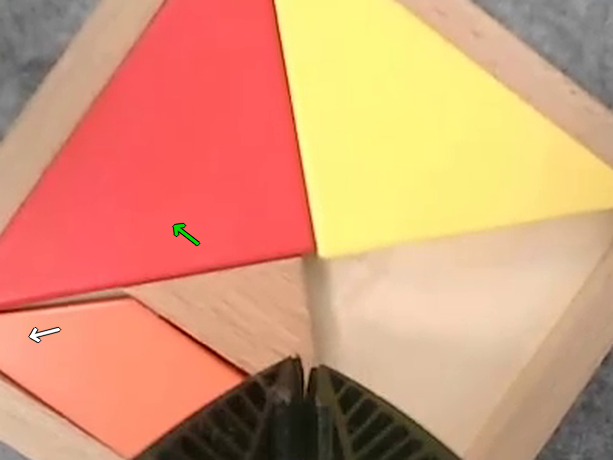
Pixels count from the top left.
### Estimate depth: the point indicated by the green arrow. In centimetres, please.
Roughly 14.3 cm from the viewpoint.

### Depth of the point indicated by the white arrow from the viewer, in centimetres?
I'd say 14.3 cm.

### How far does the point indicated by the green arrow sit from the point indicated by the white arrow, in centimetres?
It's about 3.6 cm.

